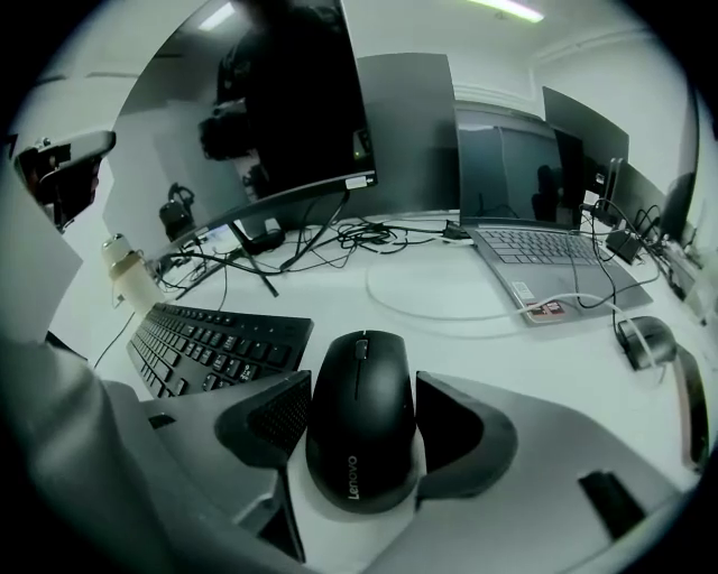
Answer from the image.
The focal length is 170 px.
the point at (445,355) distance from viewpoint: 0.120 m
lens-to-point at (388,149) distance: 0.314 m
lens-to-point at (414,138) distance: 0.285 m
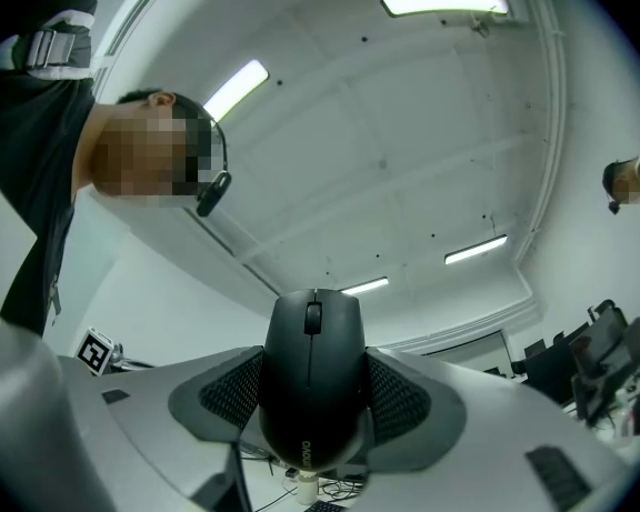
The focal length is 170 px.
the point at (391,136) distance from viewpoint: 1.781 m
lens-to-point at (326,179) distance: 2.229 m
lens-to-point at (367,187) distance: 2.210 m
